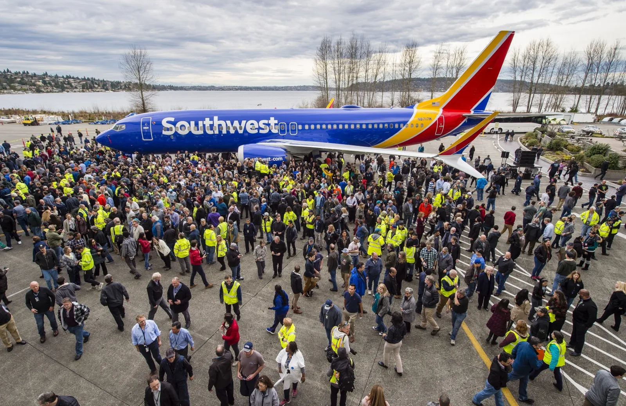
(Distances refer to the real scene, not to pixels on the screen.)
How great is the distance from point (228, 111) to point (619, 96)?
82945 millimetres

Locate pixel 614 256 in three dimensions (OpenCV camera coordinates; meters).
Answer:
(10.60, 1.87, 10.95)

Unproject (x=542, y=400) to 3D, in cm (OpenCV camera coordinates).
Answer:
(423, 366, 576)

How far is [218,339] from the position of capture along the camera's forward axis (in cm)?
713

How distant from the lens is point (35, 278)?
9.41 meters

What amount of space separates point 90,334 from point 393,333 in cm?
686

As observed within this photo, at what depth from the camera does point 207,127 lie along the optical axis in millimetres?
19344

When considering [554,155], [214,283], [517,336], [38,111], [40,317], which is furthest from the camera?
[38,111]

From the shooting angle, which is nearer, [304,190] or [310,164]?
[304,190]

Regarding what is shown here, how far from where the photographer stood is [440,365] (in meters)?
6.46

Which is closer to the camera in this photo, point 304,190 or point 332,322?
point 332,322

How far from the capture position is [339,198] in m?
12.8

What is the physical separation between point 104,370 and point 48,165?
1856 cm

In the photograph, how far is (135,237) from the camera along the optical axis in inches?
377

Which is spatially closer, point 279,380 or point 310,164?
point 279,380

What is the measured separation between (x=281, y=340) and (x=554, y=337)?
474 centimetres

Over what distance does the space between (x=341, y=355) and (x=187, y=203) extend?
997cm

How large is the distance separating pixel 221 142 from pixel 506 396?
728 inches

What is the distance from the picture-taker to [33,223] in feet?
35.4

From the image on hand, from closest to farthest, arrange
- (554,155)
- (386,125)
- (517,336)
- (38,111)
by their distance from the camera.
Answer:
(517,336), (386,125), (554,155), (38,111)

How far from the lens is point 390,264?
8406mm

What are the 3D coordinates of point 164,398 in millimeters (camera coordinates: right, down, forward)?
(-2149, 2839, 4523)

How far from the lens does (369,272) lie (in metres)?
8.20
